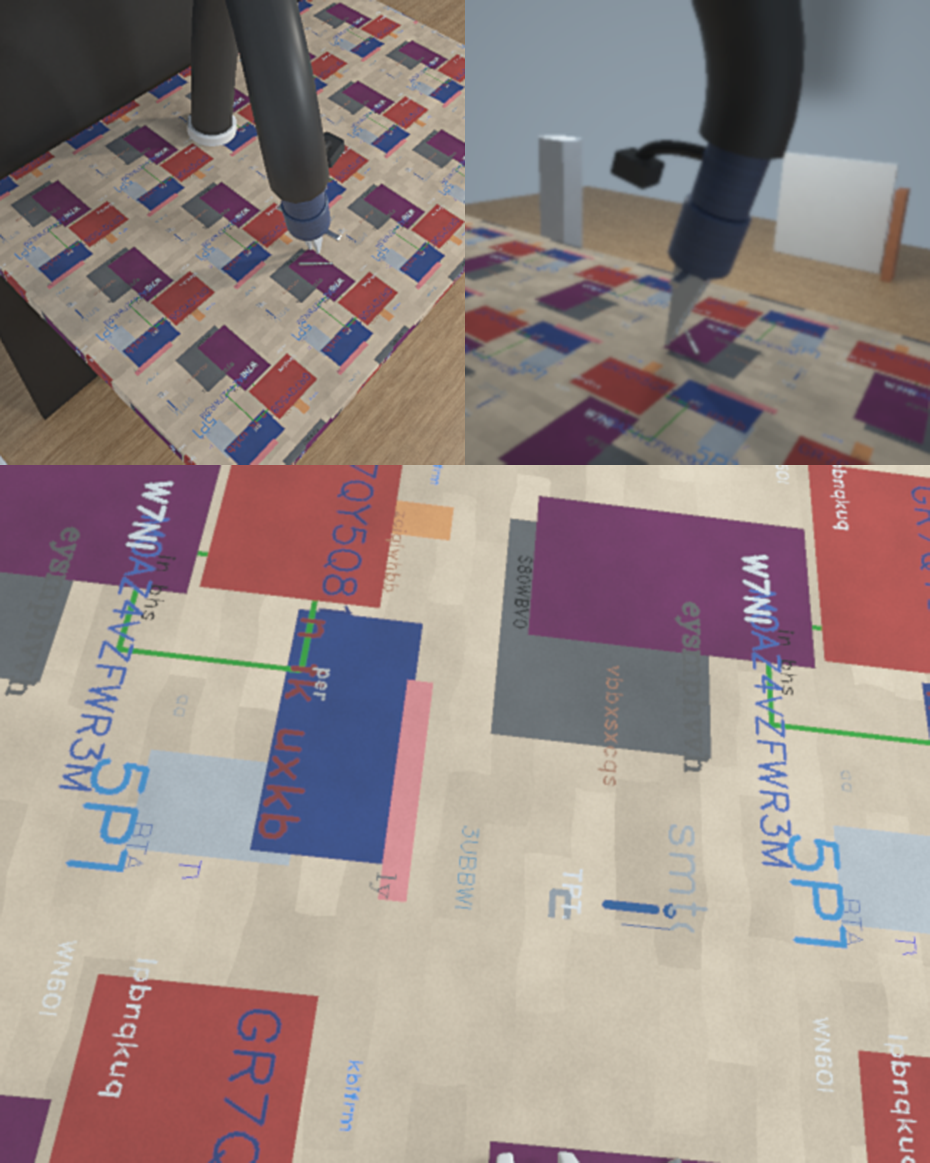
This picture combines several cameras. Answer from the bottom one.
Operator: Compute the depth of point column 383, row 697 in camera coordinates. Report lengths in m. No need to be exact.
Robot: 0.19 m
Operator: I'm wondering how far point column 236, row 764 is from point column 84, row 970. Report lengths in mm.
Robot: 65 mm
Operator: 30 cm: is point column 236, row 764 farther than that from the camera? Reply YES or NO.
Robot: NO
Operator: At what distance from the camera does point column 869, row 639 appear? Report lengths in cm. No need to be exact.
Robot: 21 cm
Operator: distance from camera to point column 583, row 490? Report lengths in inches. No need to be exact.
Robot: 9 in
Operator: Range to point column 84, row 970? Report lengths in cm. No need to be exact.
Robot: 16 cm
